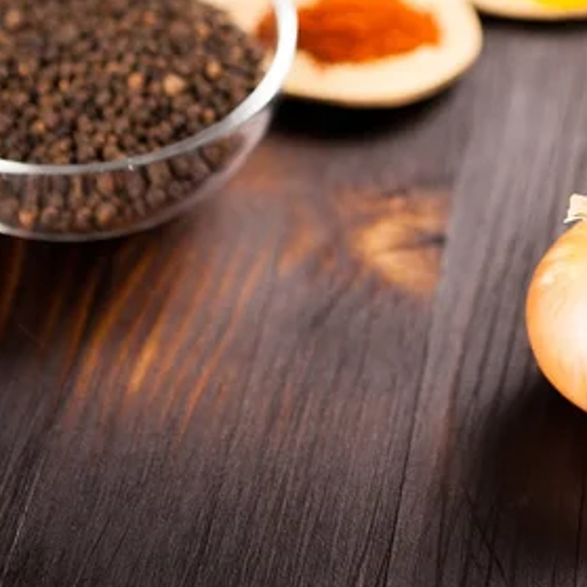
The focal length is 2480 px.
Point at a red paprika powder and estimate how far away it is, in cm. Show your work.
Position in the image: (360, 26)
Endpoints: (259, 30), (438, 26)
Apparent size = sqrt((438 - 259)**2 + (30 - 26)**2) = 179 px
Physical size ~ 5.8 cm
Depth = focal length * physical size / apparent size = 2480 * 5.8 / 179 = 80.4 cm
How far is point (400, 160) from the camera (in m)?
0.771
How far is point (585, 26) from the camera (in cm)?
81.3
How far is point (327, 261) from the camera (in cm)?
74.1
